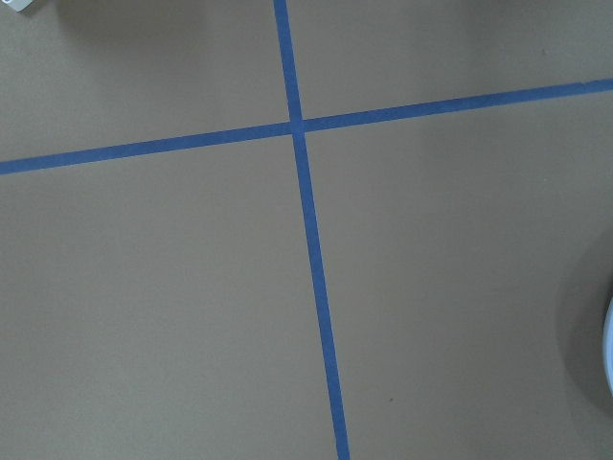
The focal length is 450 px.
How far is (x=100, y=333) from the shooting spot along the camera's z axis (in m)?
0.357

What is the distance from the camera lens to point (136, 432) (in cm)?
36.1

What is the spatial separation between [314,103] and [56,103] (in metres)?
0.203

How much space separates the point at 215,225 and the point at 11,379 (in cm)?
20.5

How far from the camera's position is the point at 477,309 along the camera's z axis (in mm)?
363

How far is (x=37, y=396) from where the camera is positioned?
358mm

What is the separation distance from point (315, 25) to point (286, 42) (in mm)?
26

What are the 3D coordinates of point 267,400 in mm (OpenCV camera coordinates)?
(-32, 136, 363)

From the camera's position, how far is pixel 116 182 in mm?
352

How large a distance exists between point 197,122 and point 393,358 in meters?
0.246

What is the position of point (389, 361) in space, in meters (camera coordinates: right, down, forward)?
(0.067, 0.105, 0.364)

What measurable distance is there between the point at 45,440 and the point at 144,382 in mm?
94

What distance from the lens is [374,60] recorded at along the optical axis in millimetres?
353

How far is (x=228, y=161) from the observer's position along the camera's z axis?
1.160ft

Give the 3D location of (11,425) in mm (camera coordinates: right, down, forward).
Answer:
(-240, 157, 358)

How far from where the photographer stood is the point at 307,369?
0.362 metres

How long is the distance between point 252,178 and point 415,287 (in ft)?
0.518

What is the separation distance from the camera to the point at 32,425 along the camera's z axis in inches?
14.13
